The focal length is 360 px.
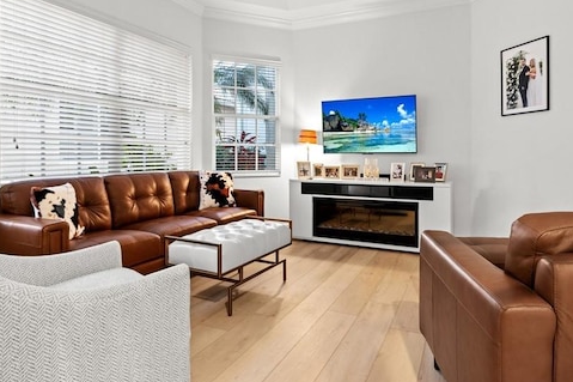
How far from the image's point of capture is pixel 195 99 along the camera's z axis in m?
4.72

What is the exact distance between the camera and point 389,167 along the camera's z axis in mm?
4562

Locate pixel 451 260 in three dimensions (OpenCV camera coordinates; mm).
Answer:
(665, 277, 1388)

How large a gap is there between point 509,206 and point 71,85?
4.48 meters

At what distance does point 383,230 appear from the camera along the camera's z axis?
4.28m

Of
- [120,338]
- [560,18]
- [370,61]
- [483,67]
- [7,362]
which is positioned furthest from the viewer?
[370,61]

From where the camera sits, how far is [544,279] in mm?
972

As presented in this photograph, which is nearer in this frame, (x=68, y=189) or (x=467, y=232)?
(x=68, y=189)

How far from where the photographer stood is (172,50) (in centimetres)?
441

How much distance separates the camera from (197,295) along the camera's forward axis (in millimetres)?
2978

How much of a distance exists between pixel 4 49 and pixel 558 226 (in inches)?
148

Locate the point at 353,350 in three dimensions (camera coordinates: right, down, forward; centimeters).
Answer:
(39, 91, 206)

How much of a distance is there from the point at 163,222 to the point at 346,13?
353 centimetres

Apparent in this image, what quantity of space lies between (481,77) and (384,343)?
333 cm

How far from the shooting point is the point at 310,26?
16.4ft

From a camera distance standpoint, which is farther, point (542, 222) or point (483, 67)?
point (483, 67)

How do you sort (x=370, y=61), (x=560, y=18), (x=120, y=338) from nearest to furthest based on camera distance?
(x=120, y=338)
(x=560, y=18)
(x=370, y=61)

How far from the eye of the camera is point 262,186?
517 centimetres

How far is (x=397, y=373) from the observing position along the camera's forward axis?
1817 mm

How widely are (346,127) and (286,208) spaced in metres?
1.51

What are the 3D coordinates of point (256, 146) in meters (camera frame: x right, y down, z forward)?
(-0.41, -0.64, 5.16)

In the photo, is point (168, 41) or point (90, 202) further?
point (168, 41)

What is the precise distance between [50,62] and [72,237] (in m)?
1.58
